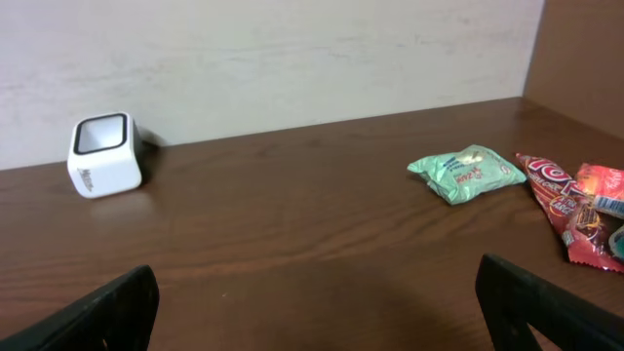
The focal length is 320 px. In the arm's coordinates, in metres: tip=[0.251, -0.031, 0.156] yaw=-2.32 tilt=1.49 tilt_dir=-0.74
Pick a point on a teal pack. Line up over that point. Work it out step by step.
Teal pack: at (464, 174)
Going straight down, the gripper lands: below the picture
Gap right in the picture ~ 0.178 m
Gap up in the picture ~ 0.274 m
Picture right, in the arm's axes = (cos(yaw), sin(yaw)) = (cos(-2.32), sin(-2.32)) = (-0.681, -0.732)
Picture up, in the arm's axes = (-sin(yaw), cos(yaw)) = (0.732, -0.681)
Move = gap right * picture right + gap up * picture up = 0.178 * (-0.681, -0.732) + 0.274 * (0.732, -0.681) = (0.079, -0.317) m
Target = tip + move = (0.251, -0.031) + (0.079, -0.317) = (0.330, -0.348) m
Length of the move = sqrt(0.079**2 + (-0.317)**2) = 0.327 m
Lined up to begin with (within 0.02 m)? 0.327 >= 0.02, so no
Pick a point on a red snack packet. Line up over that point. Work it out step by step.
Red snack packet: at (583, 229)
Going straight down, the gripper lands: below the picture
Gap right in the picture ~ 0.252 m
Gap up in the picture ~ 0.174 m
Picture right, in the arm's axes = (cos(yaw), sin(yaw)) = (cos(-2.32), sin(-2.32)) = (-0.681, -0.732)
Picture up, in the arm's axes = (-sin(yaw), cos(yaw)) = (0.732, -0.681)
Move = gap right * picture right + gap up * picture up = 0.252 * (-0.681, -0.732) + 0.174 * (0.732, -0.681) = (-0.044, -0.303) m
Target = tip + move = (0.251, -0.031) + (-0.044, -0.303) = (0.207, -0.334) m
Length of the move = sqrt((-0.044)**2 + (-0.303)**2) = 0.306 m
Lined up to begin with (within 0.02 m)? 0.306 >= 0.02, so no
